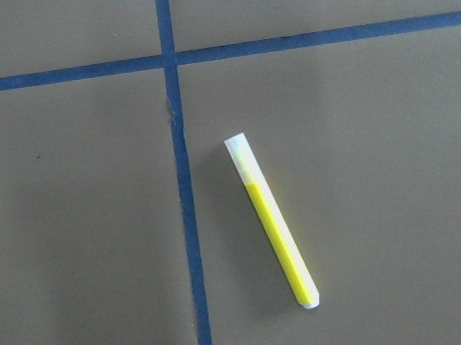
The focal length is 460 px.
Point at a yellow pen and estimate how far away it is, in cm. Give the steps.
Position in the image: (267, 209)
Edges: (234, 137), (313, 307)
Size in pixels = sqrt((313 - 234)**2 + (307 - 137)**2) = 187 px
True size ~ 13.3 cm
Distance = focal length * true size / size in pixels = 460 * 13.3 / 187 = 32.7 cm
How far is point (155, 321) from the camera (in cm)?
34.5
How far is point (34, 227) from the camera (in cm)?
35.4
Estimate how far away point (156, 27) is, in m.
0.351
